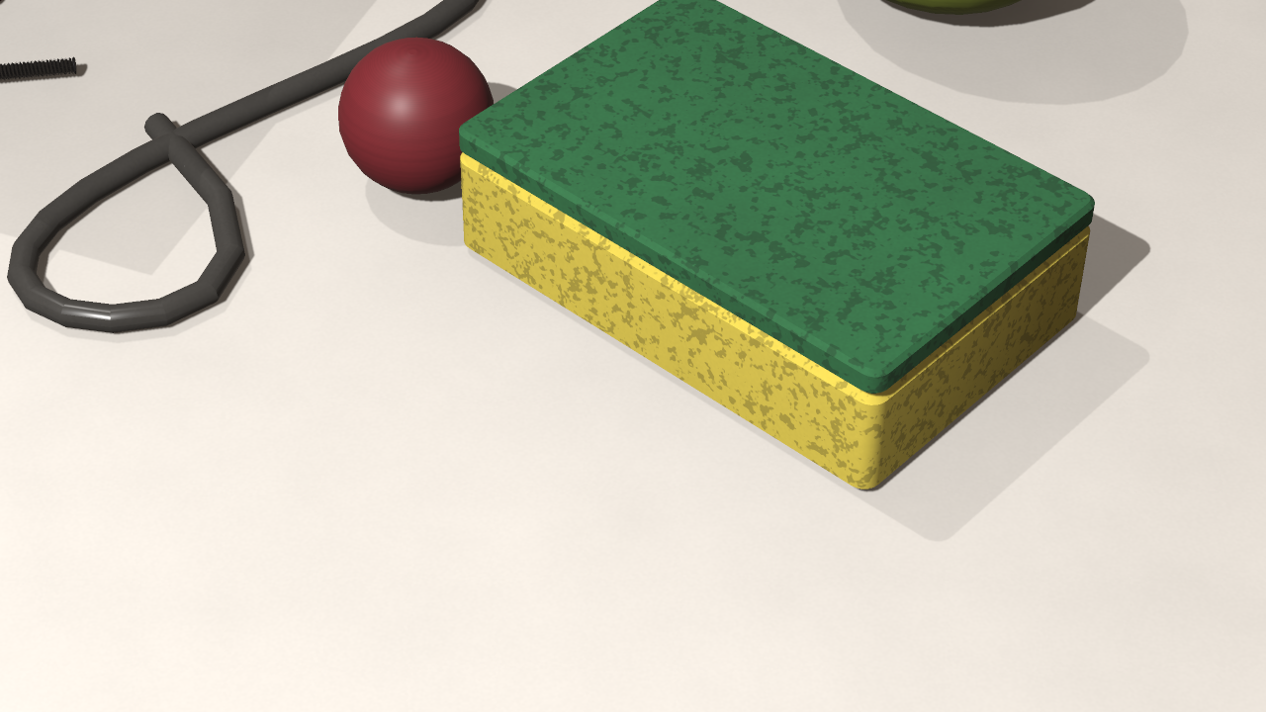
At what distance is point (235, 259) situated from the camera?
20.66 inches

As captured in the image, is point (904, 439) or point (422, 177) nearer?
point (904, 439)

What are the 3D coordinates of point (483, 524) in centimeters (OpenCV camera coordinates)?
(-2.8, 3.1, 47.6)

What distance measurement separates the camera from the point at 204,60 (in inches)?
22.92

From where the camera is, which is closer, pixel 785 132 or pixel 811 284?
pixel 811 284

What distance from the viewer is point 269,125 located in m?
0.565

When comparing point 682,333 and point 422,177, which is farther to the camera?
point 422,177

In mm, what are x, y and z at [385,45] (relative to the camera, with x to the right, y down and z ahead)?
(-52, -65, 534)

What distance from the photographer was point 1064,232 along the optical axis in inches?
19.40

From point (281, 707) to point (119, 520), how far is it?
0.056 m

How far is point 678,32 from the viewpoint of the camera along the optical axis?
538mm

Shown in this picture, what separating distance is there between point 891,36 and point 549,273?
12.2 centimetres

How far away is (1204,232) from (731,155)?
0.352ft

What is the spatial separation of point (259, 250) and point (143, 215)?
2.8 cm

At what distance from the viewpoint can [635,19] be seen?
1.775ft

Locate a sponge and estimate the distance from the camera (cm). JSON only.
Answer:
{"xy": [775, 230], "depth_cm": 49.0}

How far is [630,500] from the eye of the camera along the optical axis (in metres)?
0.481

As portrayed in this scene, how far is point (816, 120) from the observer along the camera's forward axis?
516 mm
